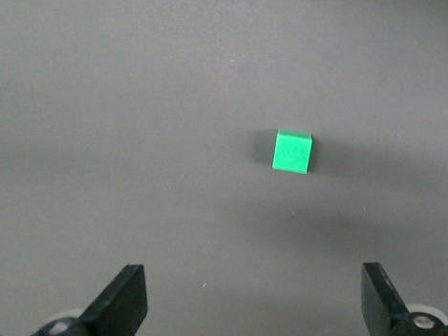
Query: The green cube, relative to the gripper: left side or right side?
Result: right
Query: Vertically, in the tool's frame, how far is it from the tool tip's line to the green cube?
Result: 4.8 cm up
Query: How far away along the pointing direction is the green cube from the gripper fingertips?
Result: approx. 21.1 cm
